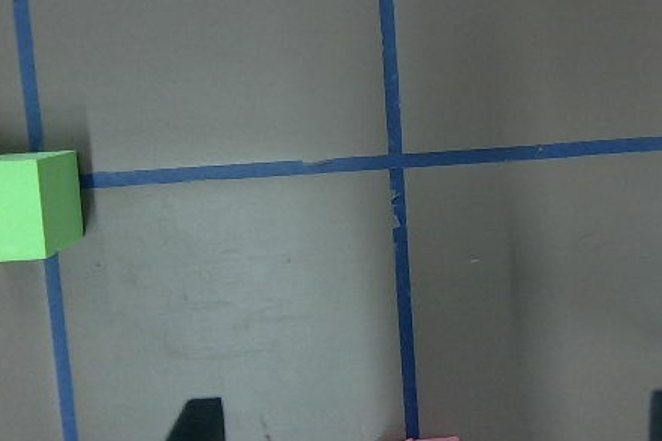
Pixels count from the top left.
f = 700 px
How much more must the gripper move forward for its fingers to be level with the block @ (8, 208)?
25.3 cm
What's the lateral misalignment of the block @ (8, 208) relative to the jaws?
Left by 23.4 cm
